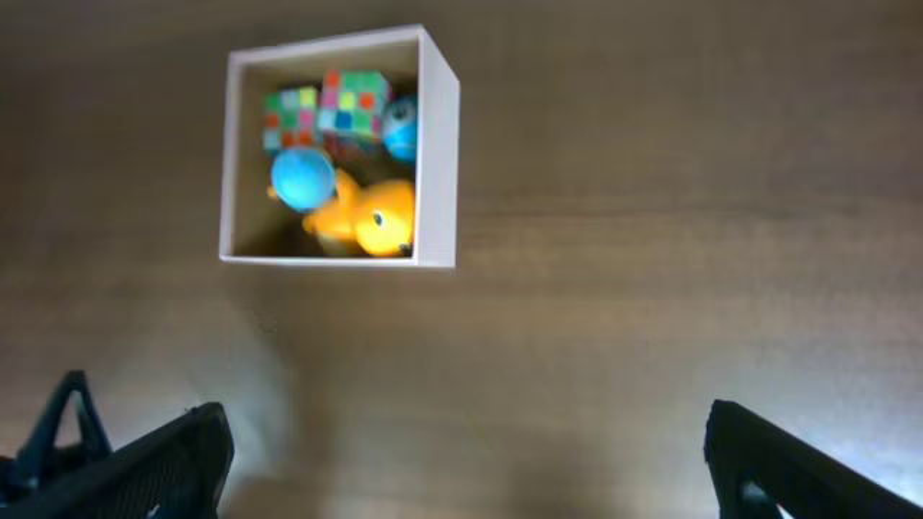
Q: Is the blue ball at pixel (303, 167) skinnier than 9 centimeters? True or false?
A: true
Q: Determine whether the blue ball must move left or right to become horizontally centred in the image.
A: right
